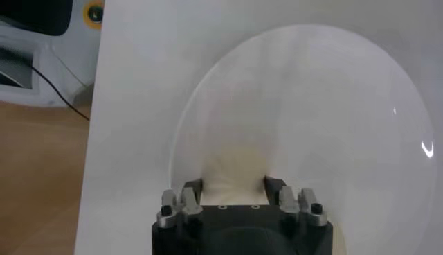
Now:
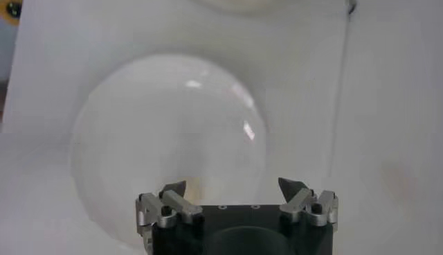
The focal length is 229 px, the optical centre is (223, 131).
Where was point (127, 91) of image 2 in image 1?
[239, 85]
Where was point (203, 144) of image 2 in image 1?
[339, 157]
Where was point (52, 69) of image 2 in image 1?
[143, 60]
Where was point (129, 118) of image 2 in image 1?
[240, 123]
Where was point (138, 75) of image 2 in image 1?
[254, 60]
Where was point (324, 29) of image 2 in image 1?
out of view
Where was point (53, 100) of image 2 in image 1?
[145, 101]
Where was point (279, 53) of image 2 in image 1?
out of view
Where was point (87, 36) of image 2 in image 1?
[184, 12]
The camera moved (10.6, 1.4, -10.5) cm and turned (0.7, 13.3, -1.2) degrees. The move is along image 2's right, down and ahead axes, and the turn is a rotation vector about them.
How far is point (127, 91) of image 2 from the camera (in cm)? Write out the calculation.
In image 1: (239, 85)
Lens distortion: small
With the camera's turn undone = (239, 85) rotated by (-0.7, -13.3, 1.2) degrees = (186, 87)
Disparity in x = 186 − 127 = 59 px
Pixels from centre = 186 − 223 = -37 px
Depth = (focal length × move right − pixels from centre × move ahead) / disparity = (229 × 10.6 − (-37) × (-10.5)) / 59 = (2427.4 − 388.5) / 59 = 2038.9 / 59 = 34.6 cm
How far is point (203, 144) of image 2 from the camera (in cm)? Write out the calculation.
In image 1: (339, 157)
Lens distortion: small
With the camera's turn undone = (339, 157) rotated by (-0.7, -13.3, 1.2) degrees = (278, 159)
Disparity in x = 278 − 203 = 75 px
Pixels from centre = 278 − 223 = 55 px
Depth = (focal length × move right − pixels from centre × move ahead) / disparity = (229 × 10.6 − 55 × (-10.5)) / 75 = (2427.4 − (-577.5)) / 75 = 3004.9 / 75 = 40.1 cm
